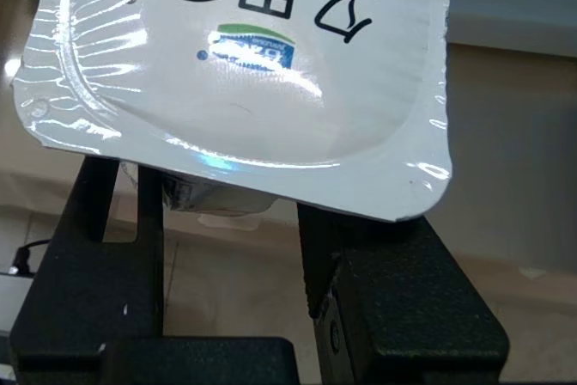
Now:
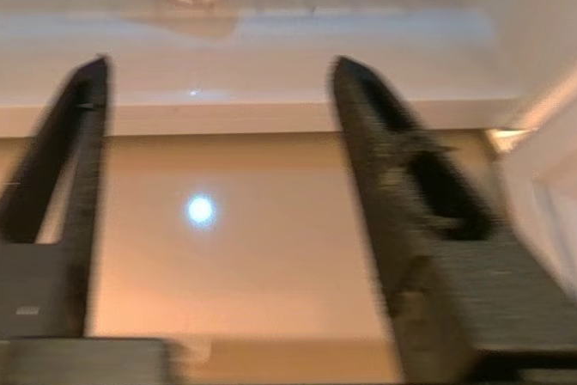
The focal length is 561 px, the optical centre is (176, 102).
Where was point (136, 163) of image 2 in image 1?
hidden
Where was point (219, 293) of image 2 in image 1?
hidden
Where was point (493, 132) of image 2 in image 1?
out of view
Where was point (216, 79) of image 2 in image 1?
out of view
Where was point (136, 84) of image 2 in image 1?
out of view
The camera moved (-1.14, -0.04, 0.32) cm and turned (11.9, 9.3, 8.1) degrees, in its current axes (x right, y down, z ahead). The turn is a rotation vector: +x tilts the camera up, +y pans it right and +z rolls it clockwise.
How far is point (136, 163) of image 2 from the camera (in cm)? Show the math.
Match in image 1: hidden, so can't triangulate
Depth by eye ~ 34.2 cm
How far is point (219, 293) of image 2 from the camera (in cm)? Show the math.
Match in image 1: hidden, so can't triangulate
Depth by eye ~ 30.8 cm
